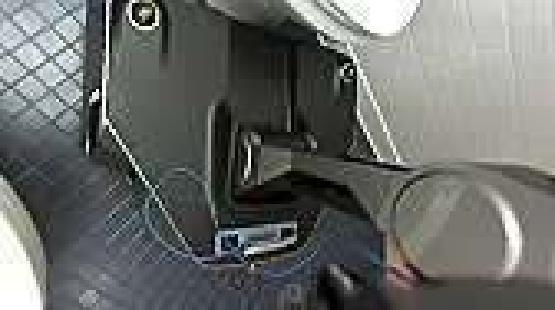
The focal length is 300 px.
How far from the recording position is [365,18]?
571mm

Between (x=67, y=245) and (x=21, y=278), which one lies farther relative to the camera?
(x=67, y=245)

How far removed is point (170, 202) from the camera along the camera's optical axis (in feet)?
1.86

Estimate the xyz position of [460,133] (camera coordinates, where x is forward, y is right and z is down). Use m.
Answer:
(1.030, 0.654, -0.105)

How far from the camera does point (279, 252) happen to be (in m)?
0.73

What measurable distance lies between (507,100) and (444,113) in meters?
0.20

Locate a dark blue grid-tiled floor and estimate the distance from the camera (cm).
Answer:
(74, 248), 77.0 cm

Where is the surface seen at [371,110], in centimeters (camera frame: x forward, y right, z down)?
(126.3, 41.8, -22.6)

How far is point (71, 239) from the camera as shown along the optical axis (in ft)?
2.50

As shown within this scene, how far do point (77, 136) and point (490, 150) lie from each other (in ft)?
4.08

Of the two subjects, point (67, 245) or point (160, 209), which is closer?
point (160, 209)

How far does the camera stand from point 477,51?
2.588 feet

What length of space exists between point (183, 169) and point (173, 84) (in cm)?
16.6

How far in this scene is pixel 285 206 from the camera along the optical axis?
0.69 m

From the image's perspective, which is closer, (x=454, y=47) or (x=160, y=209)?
(x=160, y=209)

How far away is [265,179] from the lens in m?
0.54

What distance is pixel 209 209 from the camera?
2.016 feet

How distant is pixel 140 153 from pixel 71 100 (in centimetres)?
33.5
